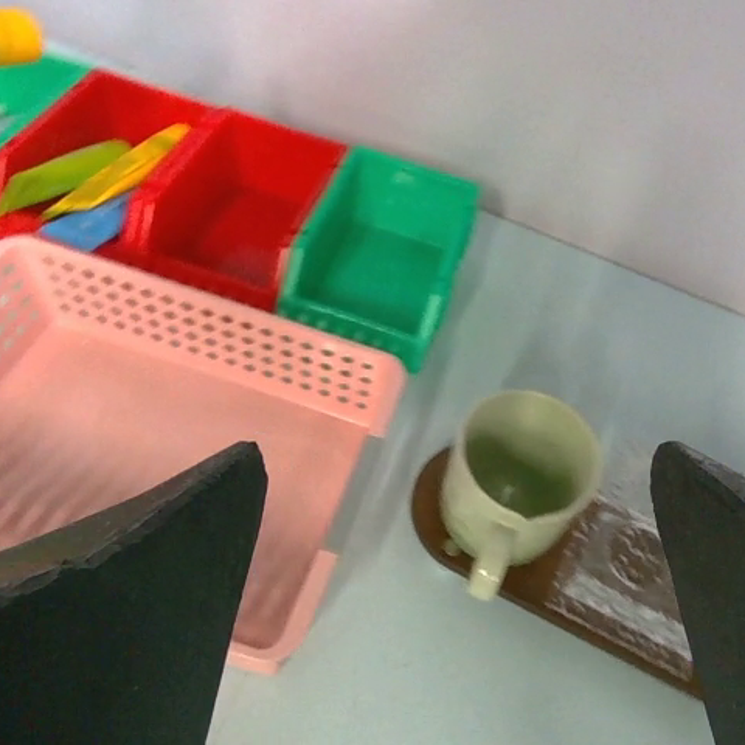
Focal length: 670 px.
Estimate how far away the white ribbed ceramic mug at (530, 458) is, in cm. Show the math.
Real size: about 11.0 cm
Edges: (452, 537), (576, 413)
Size in the image = sqrt((576 - 452)^2 + (537 - 413)^2) = 175 px
Depth = focal length * real size / size in the image = 670 * 11.0 / 175 = 42.1 cm
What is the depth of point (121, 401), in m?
0.489
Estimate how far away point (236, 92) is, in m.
0.721
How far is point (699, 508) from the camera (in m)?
0.119
